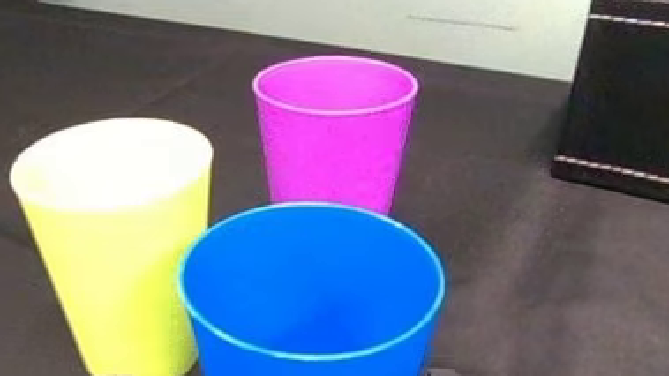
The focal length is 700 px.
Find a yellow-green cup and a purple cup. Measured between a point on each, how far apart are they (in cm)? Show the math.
Yellow-green cup: pixel (113, 189), depth ≈ 24.9 cm
Purple cup: pixel (332, 149), depth ≈ 24.8 cm
Difference across the image ≈ 7.9 cm
Depth difference = 24.9 - 24.8 = 0.1 cm
Straight-line distance = √(difference across the image² + depth difference²) = √(7.9² + 0.1²) = 7.9 cm
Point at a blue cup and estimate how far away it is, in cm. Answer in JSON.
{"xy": [313, 299], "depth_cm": 21.2}
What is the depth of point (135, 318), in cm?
22.4
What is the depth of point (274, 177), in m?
0.276
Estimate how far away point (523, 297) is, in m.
0.284
